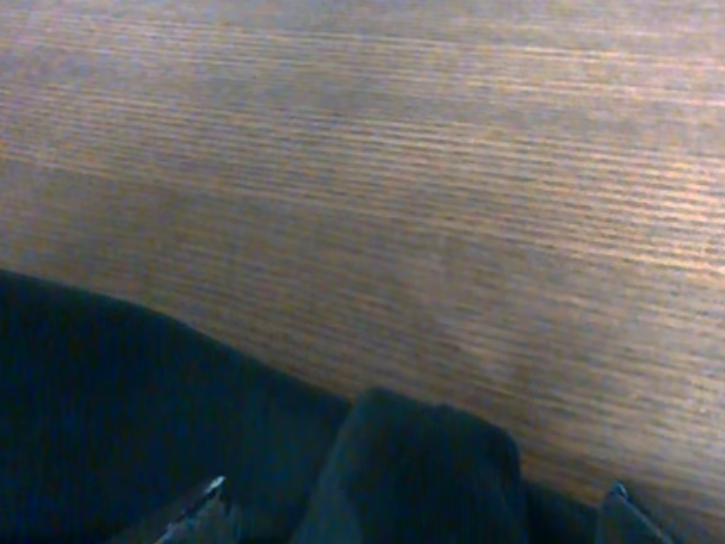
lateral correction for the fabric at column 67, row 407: Left.
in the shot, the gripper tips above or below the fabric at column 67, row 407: Below.
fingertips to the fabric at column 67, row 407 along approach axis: 3.0 cm.
